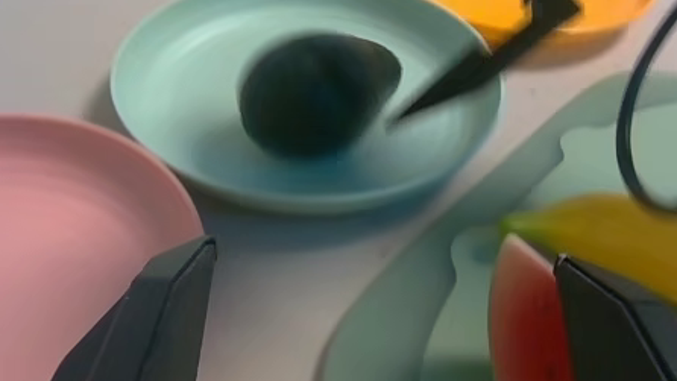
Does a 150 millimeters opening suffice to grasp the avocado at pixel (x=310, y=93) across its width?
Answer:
Yes
